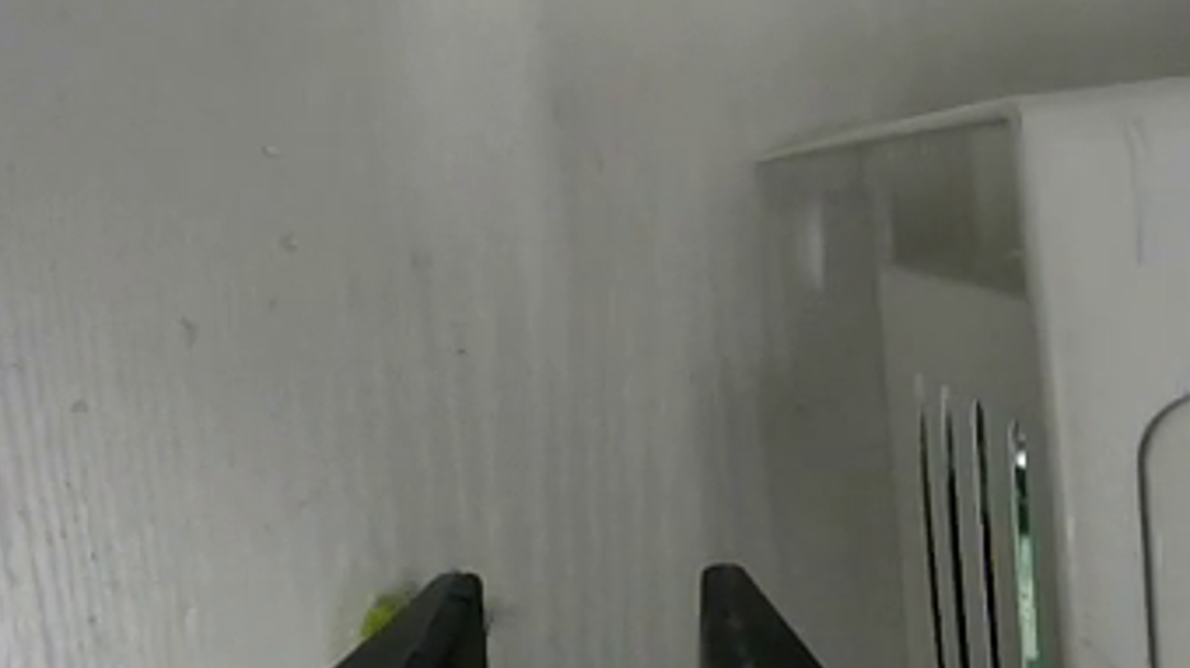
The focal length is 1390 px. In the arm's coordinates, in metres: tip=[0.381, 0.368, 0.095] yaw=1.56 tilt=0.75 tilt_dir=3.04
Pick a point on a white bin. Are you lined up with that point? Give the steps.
White bin: pixel (1146, 274)
Spot straight below the gripper: (572, 496)
Offset right in the image ~ 0.030 m
Offset up in the image ~ 0.036 m
Image right, in the arm's axes = (cos(yaw), sin(yaw)) = (cos(1.56), sin(1.56)) = (0.011, 1.000)
Image up, in the arm's axes = (-sin(yaw), cos(yaw)) = (-1.000, 0.011)
Move = offset right * image right + offset up * image up = 0.030 * (0.011, 1.000) + 0.036 * (-1.000, 0.011) = (-0.036, 0.030) m
Target = tip + move = (0.381, 0.368) + (-0.036, 0.030) = (0.345, 0.398) m
Length of the move = sqrt((-0.036)**2 + 0.030**2) = 0.047 m
Lined up (within 0.02 m)? 0.047 >= 0.02, so no
